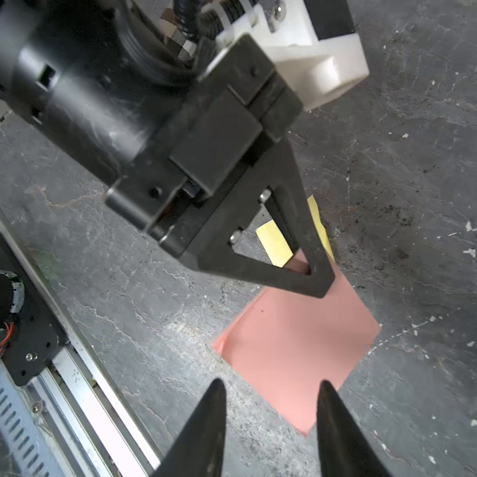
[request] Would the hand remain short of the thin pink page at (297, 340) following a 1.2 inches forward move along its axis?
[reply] yes
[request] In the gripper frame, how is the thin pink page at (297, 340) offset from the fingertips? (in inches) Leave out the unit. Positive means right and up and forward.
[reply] [+0.5, -0.9, +1.7]
